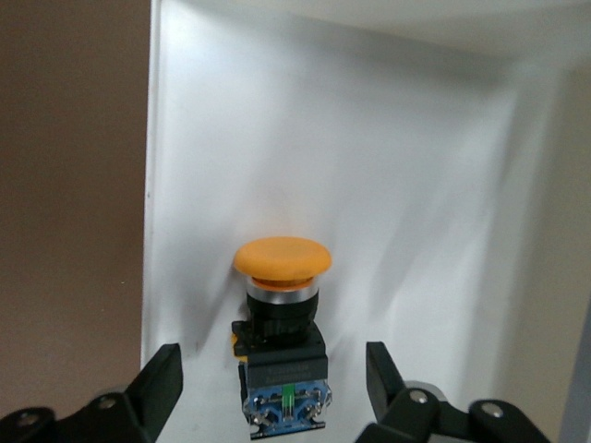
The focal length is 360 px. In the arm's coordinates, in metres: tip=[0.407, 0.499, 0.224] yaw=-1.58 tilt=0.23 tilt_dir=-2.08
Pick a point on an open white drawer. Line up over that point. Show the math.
Open white drawer: at (388, 185)
Spot straight below the gripper: (274, 352)
Offset right in the picture ≈ 0.060 m
Offset up in the picture ≈ 0.074 m
Picture right, in the arm's axes = (cos(yaw), sin(yaw)) = (cos(-1.58), sin(-1.58)) = (-0.009, -1.000)
Picture up, in the arm's axes = (-sin(yaw), cos(yaw)) = (1.000, -0.009)
Move = offset right × picture right + offset up × picture up = 0.060 × (-0.009, -1.000) + 0.074 × (1.000, -0.009) = (0.073, -0.061) m
Target = tip + move = (0.407, 0.499) + (0.073, -0.061) = (0.480, 0.438) m
Distance to move = √(0.073² + (-0.061)²) = 0.095 m
Lined up before the move (within 0.02 m)? 0.095 ≥ 0.02, so no
